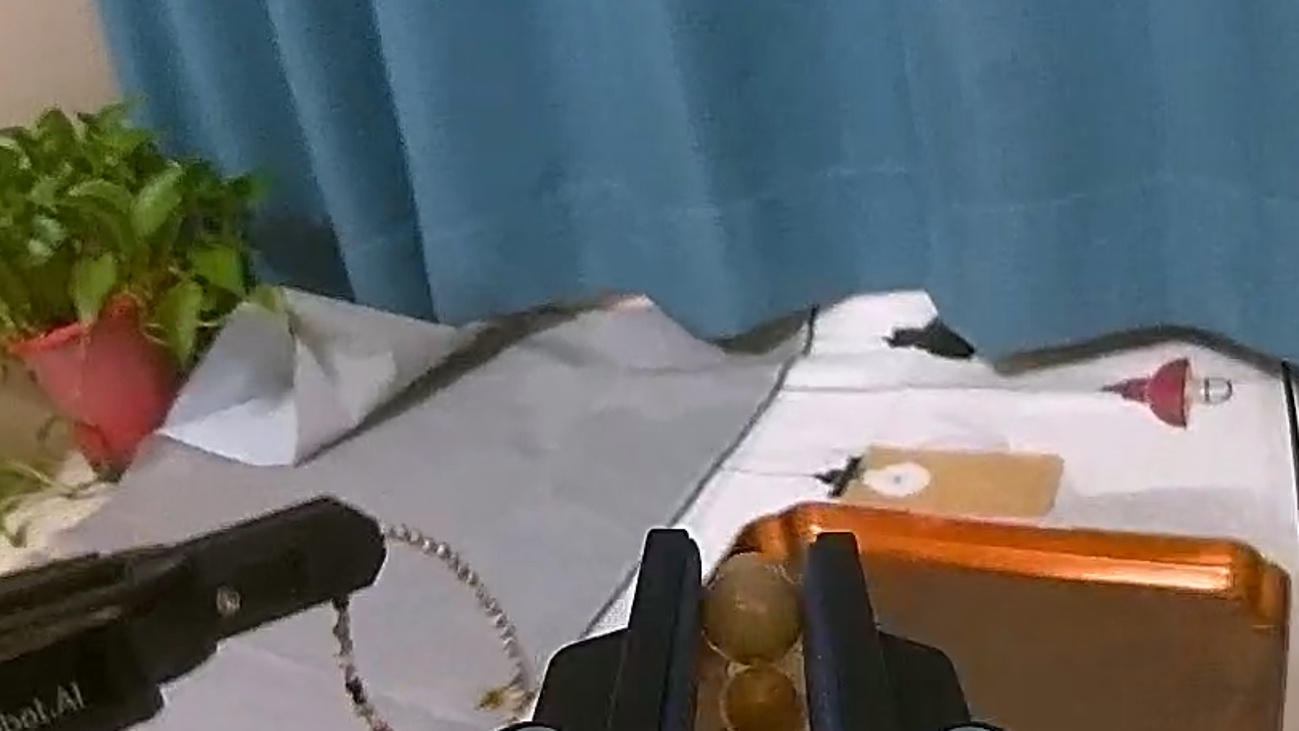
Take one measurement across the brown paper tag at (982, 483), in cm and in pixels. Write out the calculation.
Real size ≈ 10.9 cm
Edge pixels: (855, 478), (1058, 487)
Size in pixels = sqrt((1058 - 855)^2 + (487 - 478)^2) = 203 px
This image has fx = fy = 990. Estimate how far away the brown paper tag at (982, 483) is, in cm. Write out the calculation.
Depth = focal length * real size / size in pixels = 990 * 10.9 / 203 = 53.2 cm
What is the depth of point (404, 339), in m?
0.728
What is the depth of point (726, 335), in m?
0.678
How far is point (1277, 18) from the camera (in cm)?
41.9
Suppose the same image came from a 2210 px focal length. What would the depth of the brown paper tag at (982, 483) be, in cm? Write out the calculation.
Depth = focal length * real size / size in pixels = 2210 * 10.9 / 203 = 118.7 cm
